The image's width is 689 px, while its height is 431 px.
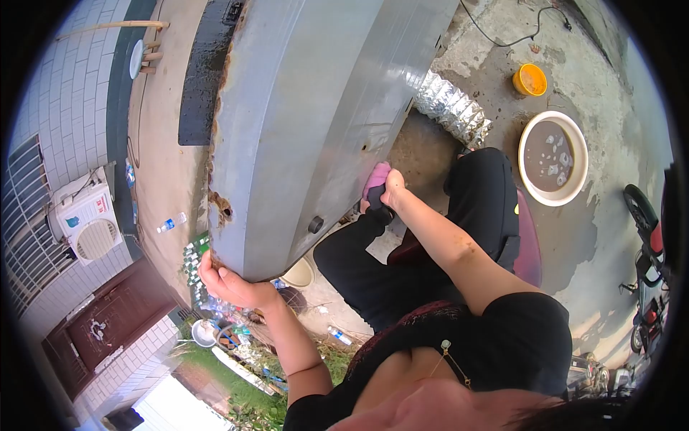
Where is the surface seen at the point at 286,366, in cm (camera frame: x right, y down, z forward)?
(-9.7, 26.2, 32.2)

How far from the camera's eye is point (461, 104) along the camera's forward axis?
56.8 cm

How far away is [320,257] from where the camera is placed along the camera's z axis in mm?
684

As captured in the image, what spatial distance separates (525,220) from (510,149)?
44.6 cm

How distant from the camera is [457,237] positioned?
1.143ft

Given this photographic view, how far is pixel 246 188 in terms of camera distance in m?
0.170

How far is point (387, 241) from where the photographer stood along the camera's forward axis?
106.8 cm

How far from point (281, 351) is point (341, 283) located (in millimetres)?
331

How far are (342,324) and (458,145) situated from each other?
4.622 feet

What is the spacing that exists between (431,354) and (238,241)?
0.869 feet

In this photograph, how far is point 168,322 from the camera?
2381mm

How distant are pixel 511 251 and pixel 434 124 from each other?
0.603 m

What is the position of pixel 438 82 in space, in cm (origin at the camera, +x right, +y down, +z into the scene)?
(32.2, -44.9, 57.3)

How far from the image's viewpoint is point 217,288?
0.785 feet

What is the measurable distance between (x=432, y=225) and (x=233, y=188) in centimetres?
34.0

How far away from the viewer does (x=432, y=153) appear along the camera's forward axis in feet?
2.654

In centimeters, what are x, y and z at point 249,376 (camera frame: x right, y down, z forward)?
(-107.2, 183.2, 192.3)

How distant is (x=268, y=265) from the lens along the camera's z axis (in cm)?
26.1
